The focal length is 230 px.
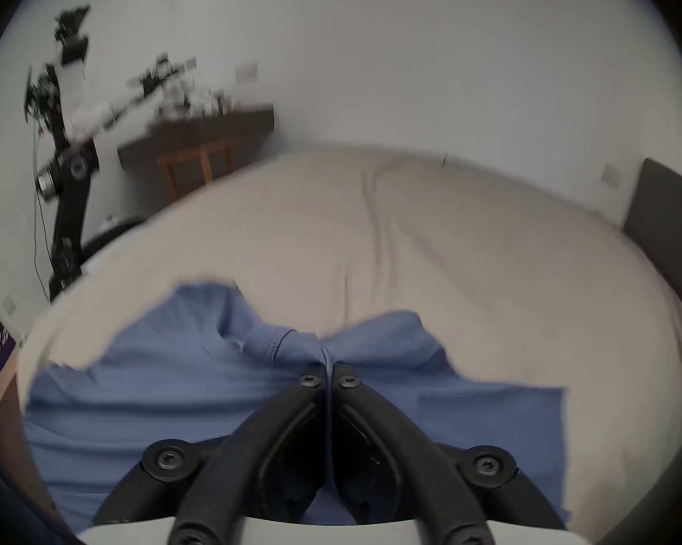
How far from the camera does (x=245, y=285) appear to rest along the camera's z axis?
30.4 cm

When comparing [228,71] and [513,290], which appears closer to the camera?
[513,290]

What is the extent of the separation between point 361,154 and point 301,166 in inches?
13.10

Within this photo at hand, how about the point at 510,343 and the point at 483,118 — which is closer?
the point at 510,343

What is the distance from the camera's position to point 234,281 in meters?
0.310

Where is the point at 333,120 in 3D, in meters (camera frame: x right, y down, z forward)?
(-0.032, -0.796, 1.041)

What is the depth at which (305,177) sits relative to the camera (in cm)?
67.5

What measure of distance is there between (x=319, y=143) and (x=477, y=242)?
1.056m

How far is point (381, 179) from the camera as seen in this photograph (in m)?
0.686

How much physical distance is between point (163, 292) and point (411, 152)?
1158 millimetres

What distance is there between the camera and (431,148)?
3.208 ft

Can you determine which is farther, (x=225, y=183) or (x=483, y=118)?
(x=483, y=118)

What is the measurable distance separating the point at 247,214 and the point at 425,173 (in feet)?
2.137

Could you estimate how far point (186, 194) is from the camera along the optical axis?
1.031m

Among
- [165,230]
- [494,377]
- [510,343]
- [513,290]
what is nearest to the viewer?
[494,377]

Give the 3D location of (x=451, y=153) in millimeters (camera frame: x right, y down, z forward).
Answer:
(548, -578, 954)

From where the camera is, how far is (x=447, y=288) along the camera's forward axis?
1.034 feet

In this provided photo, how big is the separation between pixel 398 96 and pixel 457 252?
937 millimetres

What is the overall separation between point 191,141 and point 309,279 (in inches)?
35.40

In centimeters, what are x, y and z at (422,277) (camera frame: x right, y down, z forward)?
(12.2, 0.8, 33.2)

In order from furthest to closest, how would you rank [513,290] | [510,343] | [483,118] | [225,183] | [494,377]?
[483,118], [225,183], [513,290], [510,343], [494,377]

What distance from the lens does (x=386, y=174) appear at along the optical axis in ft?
2.403

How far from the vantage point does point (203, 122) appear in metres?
0.718
